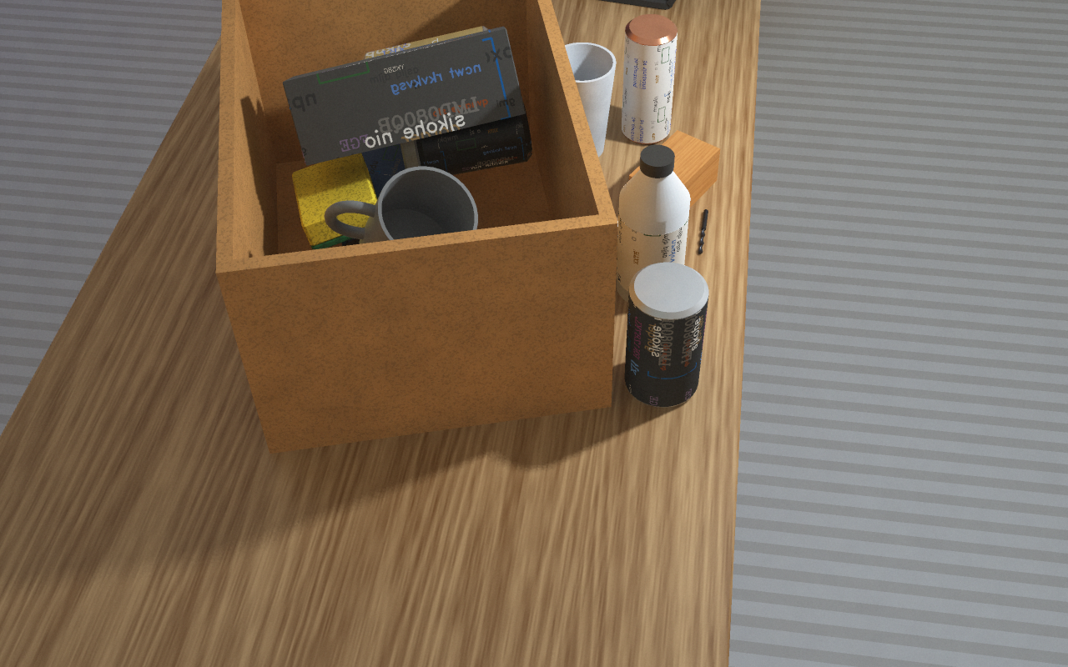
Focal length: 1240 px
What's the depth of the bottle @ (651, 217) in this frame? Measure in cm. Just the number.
109.4
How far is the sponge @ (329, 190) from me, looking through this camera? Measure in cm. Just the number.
113.3
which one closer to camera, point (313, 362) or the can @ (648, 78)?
point (313, 362)
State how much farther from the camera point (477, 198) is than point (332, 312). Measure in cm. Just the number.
32.7
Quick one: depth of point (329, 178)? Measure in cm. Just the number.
115.2
